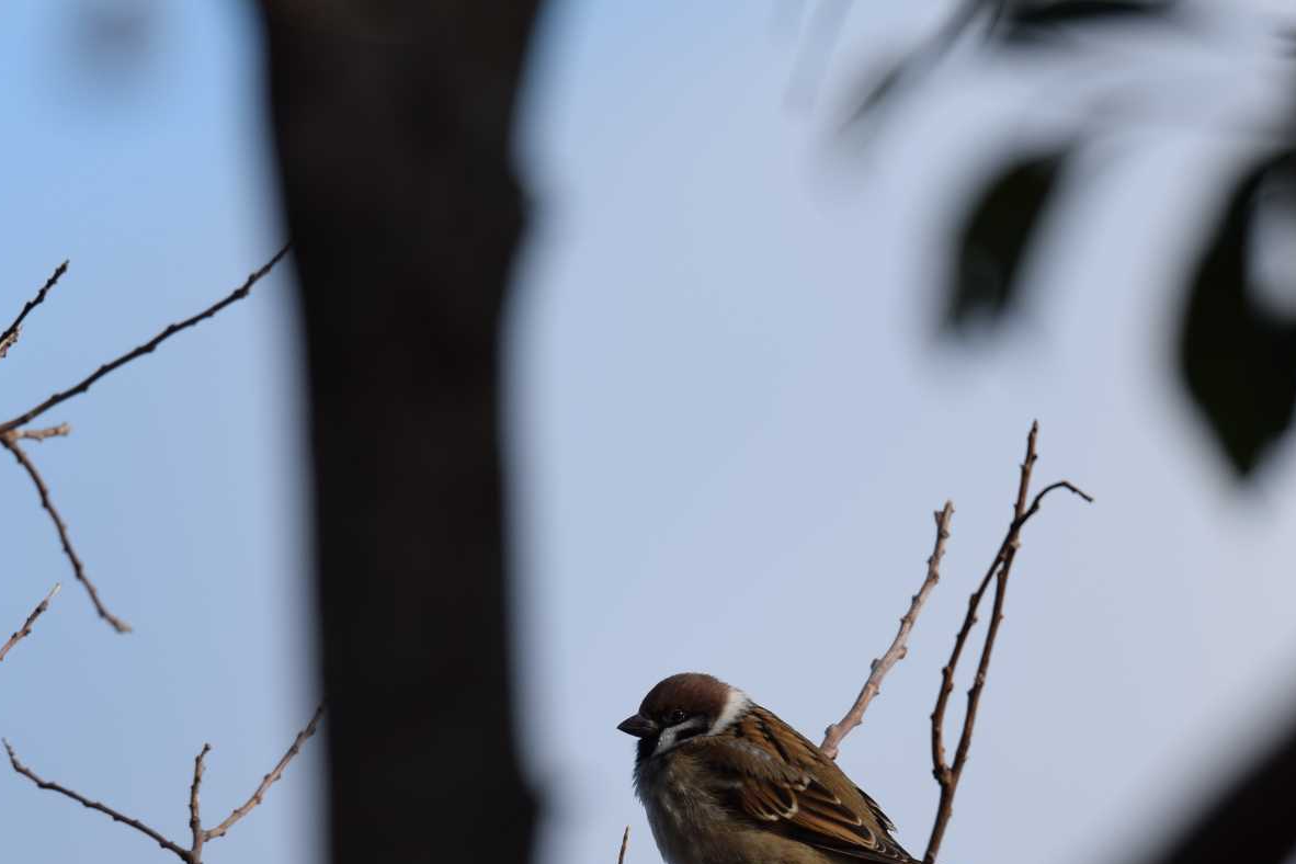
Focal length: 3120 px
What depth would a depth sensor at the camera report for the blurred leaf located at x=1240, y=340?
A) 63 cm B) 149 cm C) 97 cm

A

